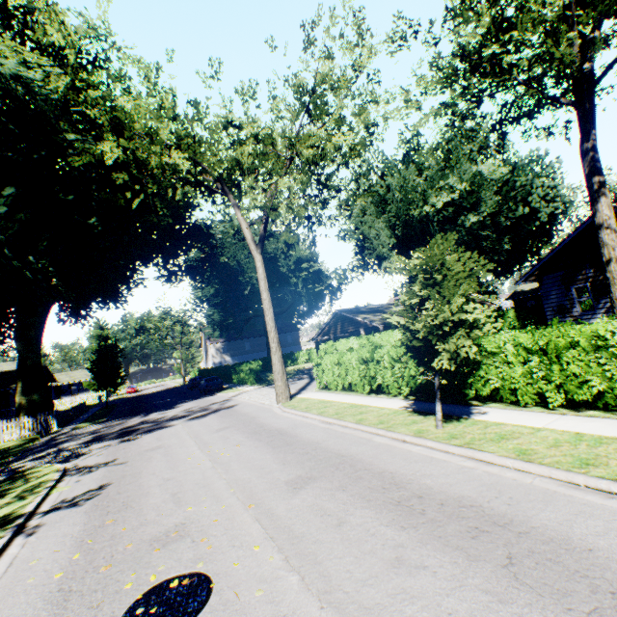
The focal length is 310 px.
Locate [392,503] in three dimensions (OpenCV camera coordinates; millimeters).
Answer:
(1475, 3414, 5395)

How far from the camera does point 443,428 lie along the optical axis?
8.39 meters

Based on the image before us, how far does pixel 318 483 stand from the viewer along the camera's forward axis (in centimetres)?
670

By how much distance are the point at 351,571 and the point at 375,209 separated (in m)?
36.8

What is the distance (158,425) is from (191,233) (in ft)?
87.8

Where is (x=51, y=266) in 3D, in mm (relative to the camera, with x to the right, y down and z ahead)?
(-16969, -2770, 20375)

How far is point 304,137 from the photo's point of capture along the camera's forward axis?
17.9 meters

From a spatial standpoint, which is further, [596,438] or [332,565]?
[596,438]

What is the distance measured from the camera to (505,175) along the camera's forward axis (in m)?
31.6

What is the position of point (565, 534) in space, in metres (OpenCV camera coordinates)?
(3.31, 2.91, 3.97)

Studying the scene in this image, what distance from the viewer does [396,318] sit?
336 inches

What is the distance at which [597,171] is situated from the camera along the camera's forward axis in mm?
11680

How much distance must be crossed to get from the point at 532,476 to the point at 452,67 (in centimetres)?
2117

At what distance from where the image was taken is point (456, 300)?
702cm

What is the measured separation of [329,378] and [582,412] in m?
11.9

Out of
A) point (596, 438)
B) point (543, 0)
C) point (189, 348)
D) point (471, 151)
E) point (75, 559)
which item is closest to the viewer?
point (75, 559)

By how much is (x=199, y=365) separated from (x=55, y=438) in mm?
59099

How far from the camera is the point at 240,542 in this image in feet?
16.7

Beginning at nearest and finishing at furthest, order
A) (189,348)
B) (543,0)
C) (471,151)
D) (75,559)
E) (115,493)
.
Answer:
(75,559), (115,493), (543,0), (471,151), (189,348)

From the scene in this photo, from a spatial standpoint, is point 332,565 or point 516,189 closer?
point 332,565

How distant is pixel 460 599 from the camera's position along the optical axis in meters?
3.32

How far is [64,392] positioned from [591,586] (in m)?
76.7

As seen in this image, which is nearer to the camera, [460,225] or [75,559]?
[75,559]
